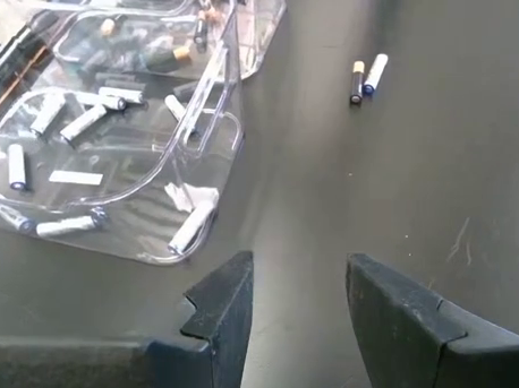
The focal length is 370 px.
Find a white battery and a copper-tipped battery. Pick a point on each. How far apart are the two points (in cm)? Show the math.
White battery: at (91, 117), depth ≈ 31.8 cm
Copper-tipped battery: at (358, 68), depth ≈ 32.2 cm
Difference across the image ≈ 23.8 cm
Depth difference = 32.2 − 31.8 = 0.4 cm
Total distance = √(difference across the image² + depth difference²) = √(23.8² + 0.4²) = 23.8 cm
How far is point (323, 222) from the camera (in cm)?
25.7
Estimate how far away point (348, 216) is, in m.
0.257
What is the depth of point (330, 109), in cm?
31.1
